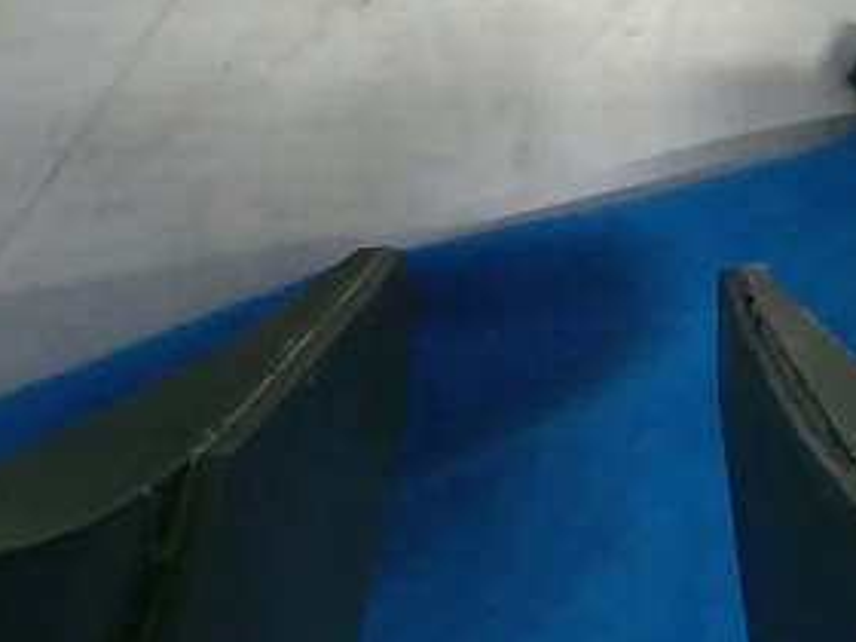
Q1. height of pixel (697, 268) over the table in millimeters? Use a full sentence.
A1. Pixel (697, 268) is 0 mm above the table.

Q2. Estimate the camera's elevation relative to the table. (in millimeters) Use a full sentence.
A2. The lens's height over the table is 128 mm.

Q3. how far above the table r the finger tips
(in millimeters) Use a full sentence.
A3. The fingertips are 20 mm off the table.

